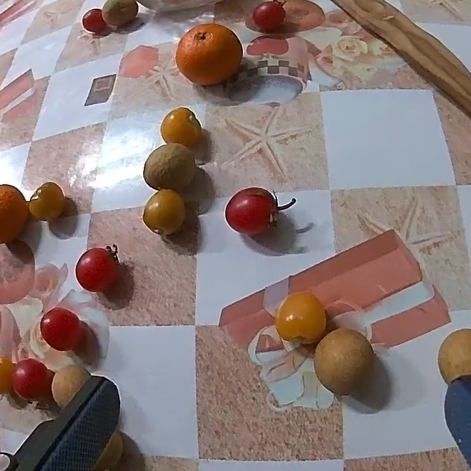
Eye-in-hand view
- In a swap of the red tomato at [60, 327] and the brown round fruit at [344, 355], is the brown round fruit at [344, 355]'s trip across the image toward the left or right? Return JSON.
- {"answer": "left"}
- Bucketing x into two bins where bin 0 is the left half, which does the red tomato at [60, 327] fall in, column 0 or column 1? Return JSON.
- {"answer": "column 0"}
